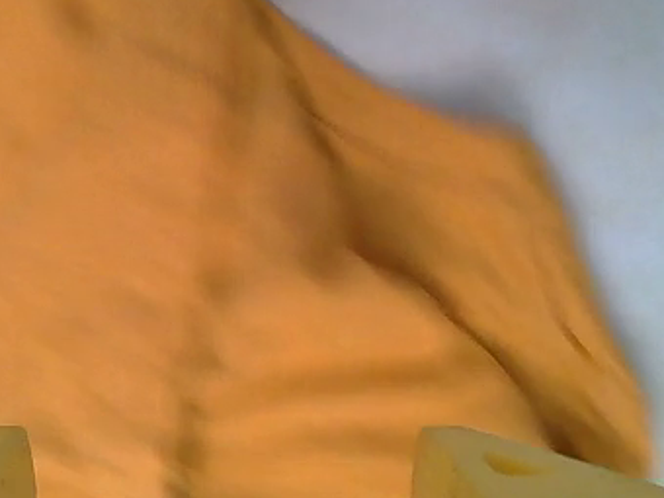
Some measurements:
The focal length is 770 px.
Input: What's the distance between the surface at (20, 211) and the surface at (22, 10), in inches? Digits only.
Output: 2.5
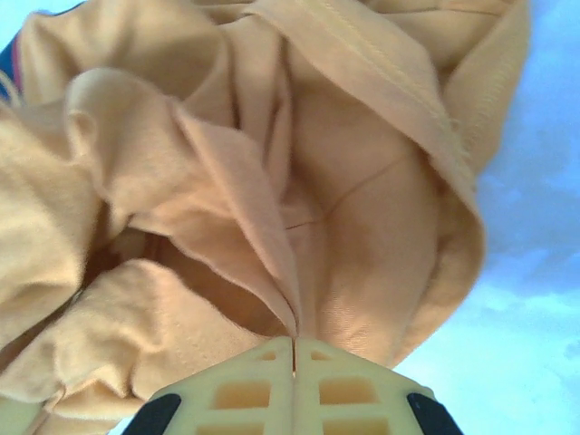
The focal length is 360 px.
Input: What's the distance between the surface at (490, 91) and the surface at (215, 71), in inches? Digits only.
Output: 4.4
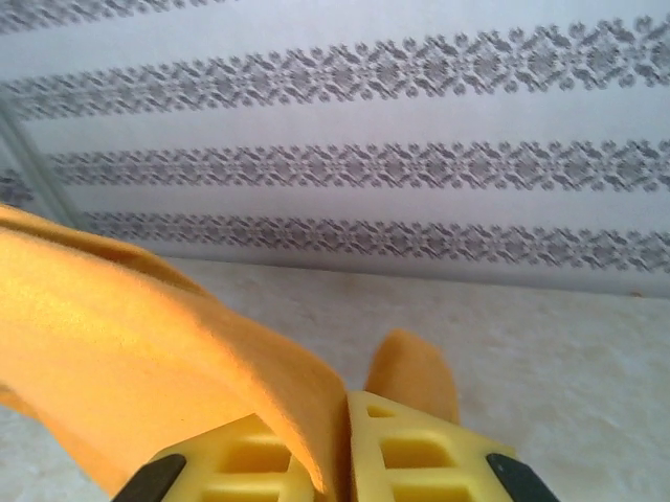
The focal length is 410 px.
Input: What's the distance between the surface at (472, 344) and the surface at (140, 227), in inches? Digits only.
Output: 26.5
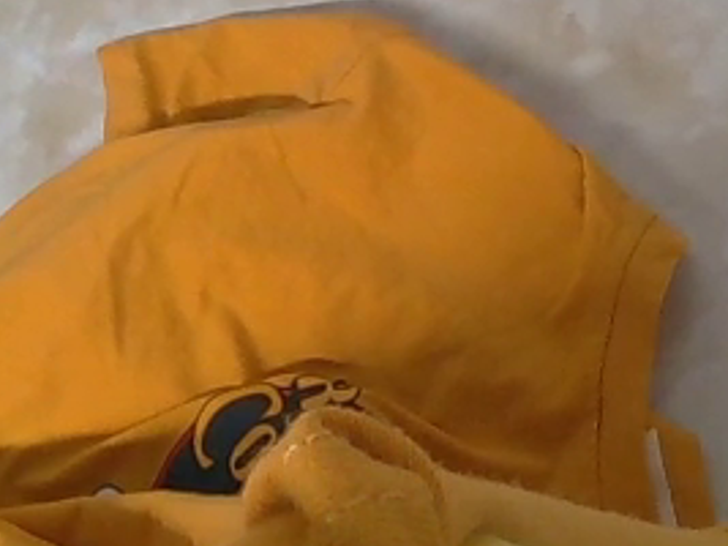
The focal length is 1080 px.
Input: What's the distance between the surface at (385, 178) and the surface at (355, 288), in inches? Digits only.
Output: 1.7
